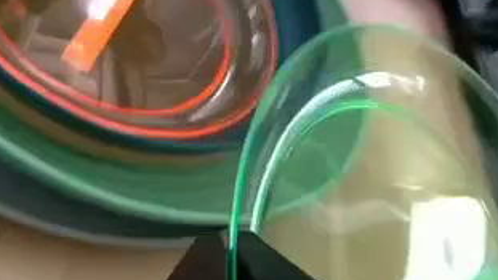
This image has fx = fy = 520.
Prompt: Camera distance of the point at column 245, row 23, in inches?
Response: Approx. 9.9 inches

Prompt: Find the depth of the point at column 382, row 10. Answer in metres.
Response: Approx. 0.432 metres

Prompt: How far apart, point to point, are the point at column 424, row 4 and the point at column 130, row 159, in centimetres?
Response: Approx. 37.6 centimetres

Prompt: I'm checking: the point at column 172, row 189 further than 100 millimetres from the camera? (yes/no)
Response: Yes

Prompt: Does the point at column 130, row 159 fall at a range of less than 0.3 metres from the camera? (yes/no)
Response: Yes

